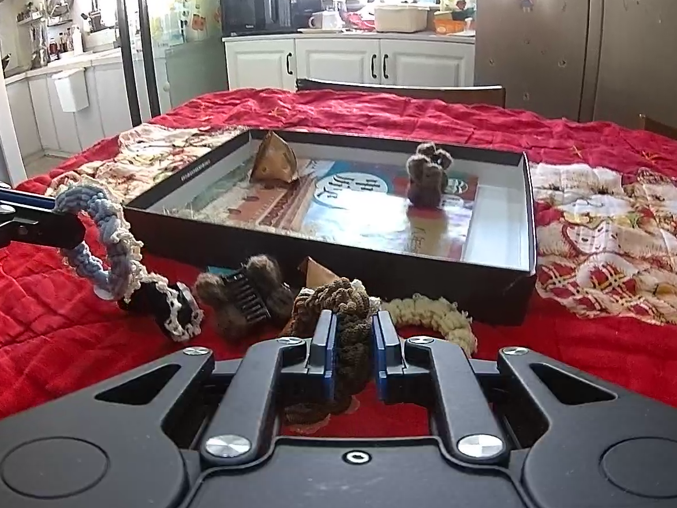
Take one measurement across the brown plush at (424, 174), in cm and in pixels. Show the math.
Actual size ~ 3.6 cm
Endpoints: (407, 170), (447, 180)
Apparent size = sqrt((447 - 407)**2 + (180 - 170)**2) = 41 px
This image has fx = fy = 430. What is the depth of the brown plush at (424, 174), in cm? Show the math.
Depth = focal length * actual size / apparent size = 430 * 3.6 / 41 = 37.8 cm
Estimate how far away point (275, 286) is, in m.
0.253
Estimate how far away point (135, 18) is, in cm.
170.4
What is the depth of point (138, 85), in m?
1.881
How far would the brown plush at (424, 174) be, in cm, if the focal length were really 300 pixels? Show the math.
Depth = focal length * actual size / apparent size = 300 * 3.6 / 41 = 26.3 cm
